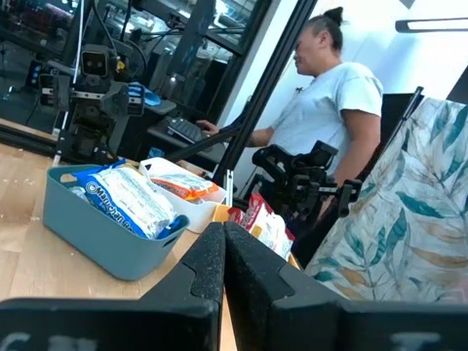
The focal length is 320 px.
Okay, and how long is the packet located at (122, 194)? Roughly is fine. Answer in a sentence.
It's 145 mm long.
